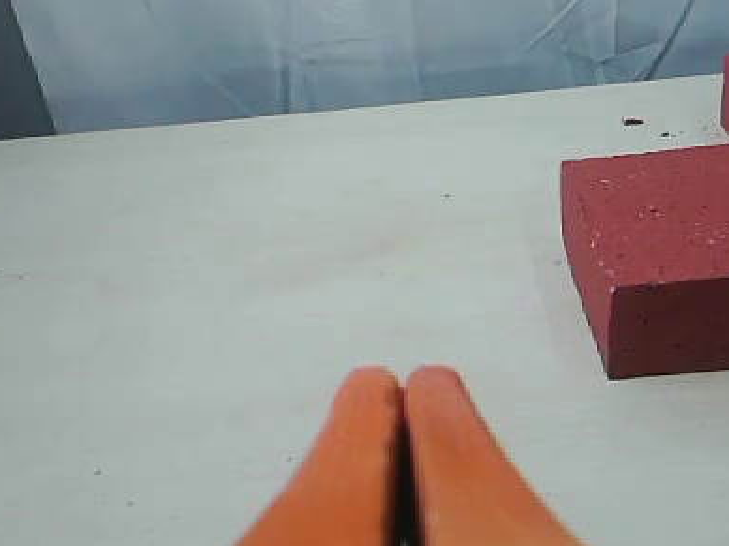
Prompt: nearer the camera? pixel (130, 276) or pixel (25, 151)
Response: Pixel (130, 276)

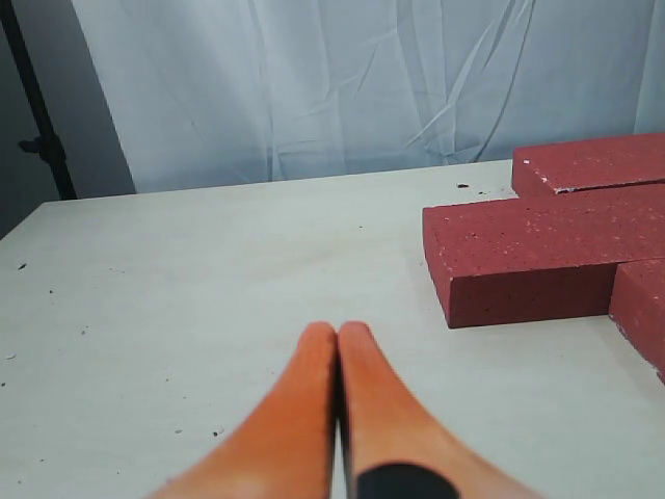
Prompt: nearer the camera? the dark stand pole at pixel (36, 105) or pixel (76, 384)
Response: Pixel (76, 384)

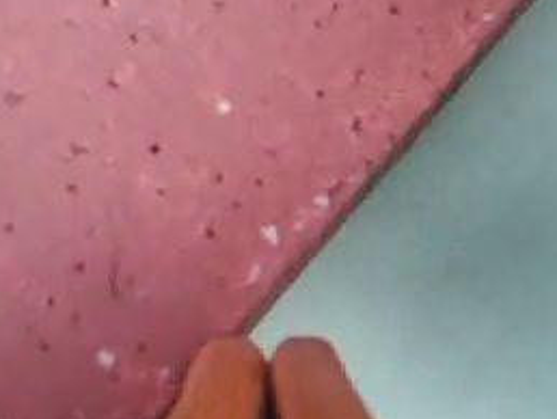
Prompt: nearer the camera? pixel (385, 225) or pixel (253, 361)
Response: Pixel (253, 361)

